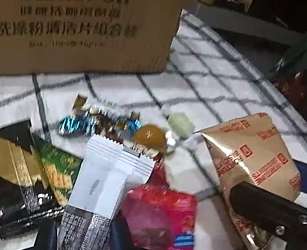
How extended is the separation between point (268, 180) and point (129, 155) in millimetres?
80

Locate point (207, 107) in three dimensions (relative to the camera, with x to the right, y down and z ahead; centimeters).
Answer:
(6.0, -2.0, 30.6)

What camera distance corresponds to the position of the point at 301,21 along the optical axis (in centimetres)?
300.3

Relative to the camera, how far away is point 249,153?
152 millimetres

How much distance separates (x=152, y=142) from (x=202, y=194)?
0.06m

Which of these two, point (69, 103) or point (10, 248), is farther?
point (69, 103)

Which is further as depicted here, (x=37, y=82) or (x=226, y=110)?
(x=226, y=110)

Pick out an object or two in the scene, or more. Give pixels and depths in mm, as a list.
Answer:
- grey-white sachet [93,205]: 113 mm

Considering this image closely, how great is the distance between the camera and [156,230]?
153mm

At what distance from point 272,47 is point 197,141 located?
3.21m

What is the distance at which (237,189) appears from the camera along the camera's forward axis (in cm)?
14.5

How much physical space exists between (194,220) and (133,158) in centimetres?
7.0

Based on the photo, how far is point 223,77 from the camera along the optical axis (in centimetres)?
37.5

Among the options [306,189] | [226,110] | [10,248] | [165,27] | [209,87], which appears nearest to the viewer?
[10,248]

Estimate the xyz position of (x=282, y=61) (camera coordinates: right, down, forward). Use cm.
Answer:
(30.4, -14.6, 59.0)

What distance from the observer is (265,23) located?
2.62m

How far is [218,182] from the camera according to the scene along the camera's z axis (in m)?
0.23

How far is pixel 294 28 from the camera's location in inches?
117.86
